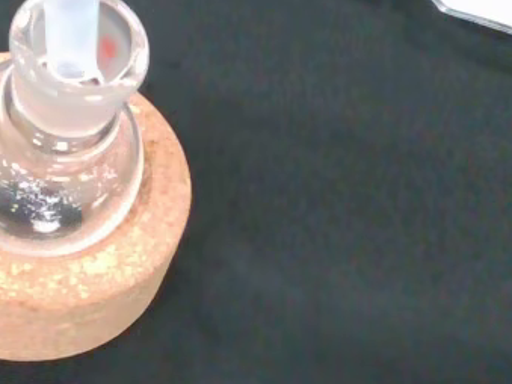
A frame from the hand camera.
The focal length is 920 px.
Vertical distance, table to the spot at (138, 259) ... 31mm
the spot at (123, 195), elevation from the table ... 37mm
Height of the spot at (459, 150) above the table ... 0mm
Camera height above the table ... 215mm
